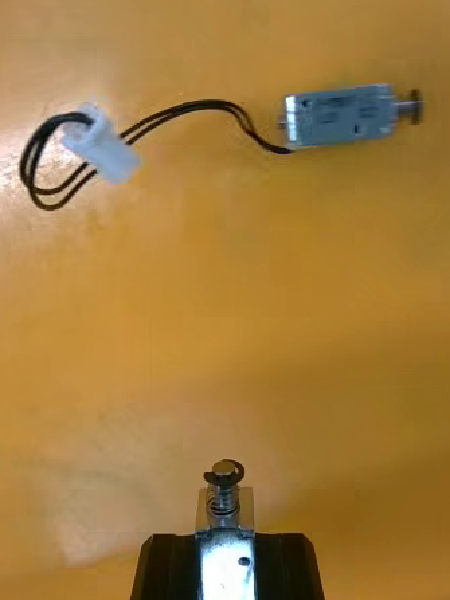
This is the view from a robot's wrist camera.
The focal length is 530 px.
depth to the point at column 313, row 246 ... 4.9in
the point at column 313, row 246–the point at column 335, row 278 distance ... 0.4in
the point at column 335, row 278 behind the point at column 323, row 112 (depth) ... 0.8in
the point at column 343, row 281 distance from viewpoint ... 5.0in
